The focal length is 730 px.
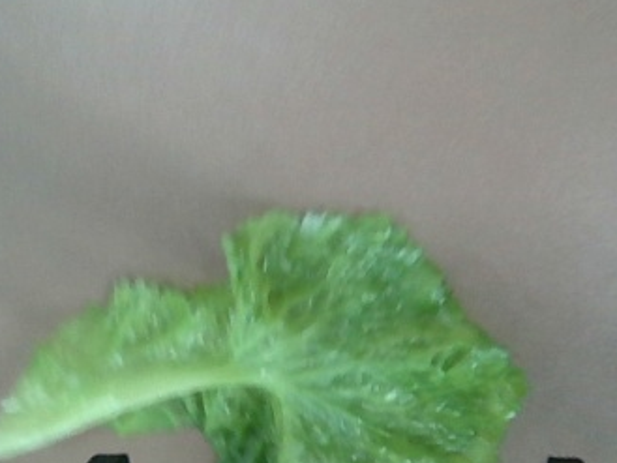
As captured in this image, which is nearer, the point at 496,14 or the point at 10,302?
the point at 496,14

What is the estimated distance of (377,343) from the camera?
24.3 centimetres

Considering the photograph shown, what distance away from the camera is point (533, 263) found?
0.804 feet

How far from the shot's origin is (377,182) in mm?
244

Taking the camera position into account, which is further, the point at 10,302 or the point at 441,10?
the point at 10,302

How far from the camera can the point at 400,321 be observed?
244 mm

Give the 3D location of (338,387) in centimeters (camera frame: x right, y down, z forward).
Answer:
(1.0, 5.2, 24.2)

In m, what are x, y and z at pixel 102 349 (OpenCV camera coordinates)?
(-0.067, 0.039, 0.248)

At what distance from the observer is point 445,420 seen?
0.246m

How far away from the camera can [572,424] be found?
9.95 inches

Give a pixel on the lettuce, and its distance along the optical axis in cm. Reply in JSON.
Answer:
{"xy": [323, 396], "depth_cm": 24.2}

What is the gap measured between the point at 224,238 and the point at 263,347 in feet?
0.125

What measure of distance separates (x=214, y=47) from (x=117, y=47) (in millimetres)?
31

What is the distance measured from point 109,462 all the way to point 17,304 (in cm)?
12.2

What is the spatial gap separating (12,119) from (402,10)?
0.132 meters

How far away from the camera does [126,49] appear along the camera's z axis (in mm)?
241

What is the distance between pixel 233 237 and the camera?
24.4 cm
